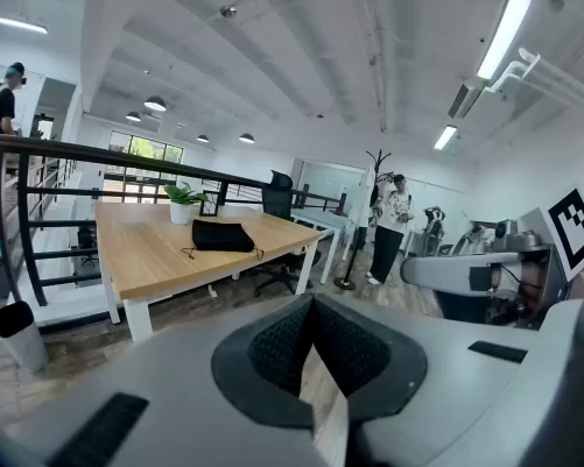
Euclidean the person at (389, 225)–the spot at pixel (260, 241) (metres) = 2.06
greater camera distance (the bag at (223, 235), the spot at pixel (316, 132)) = spot at pixel (316, 132)
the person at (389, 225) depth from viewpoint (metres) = 2.22
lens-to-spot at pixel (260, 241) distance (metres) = 0.81
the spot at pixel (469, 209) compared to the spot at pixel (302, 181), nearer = spot at pixel (469, 209)
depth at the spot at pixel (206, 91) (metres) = 3.98
